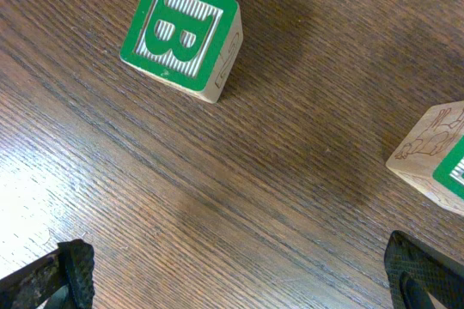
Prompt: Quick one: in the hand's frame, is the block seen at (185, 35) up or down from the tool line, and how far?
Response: Go 6.8 cm up.

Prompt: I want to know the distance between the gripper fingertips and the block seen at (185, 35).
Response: My estimate: 7.3 cm.

